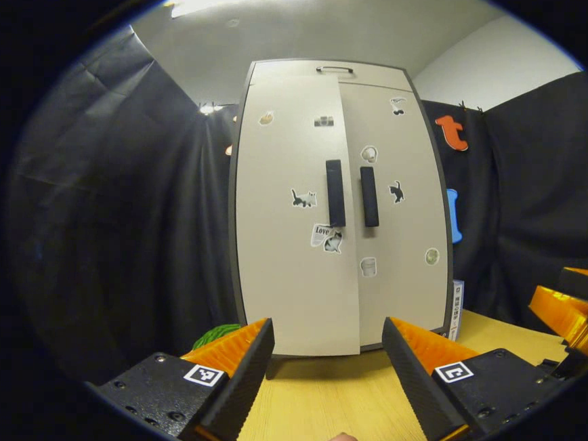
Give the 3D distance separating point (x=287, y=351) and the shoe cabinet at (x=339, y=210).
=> Roughly 327 millimeters in a straight line.
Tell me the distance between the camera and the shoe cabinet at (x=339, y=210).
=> Depth: 371 millimeters.
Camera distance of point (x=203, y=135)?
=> It's about 1115 millimeters away.
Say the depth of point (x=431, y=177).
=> 451 millimeters or so.
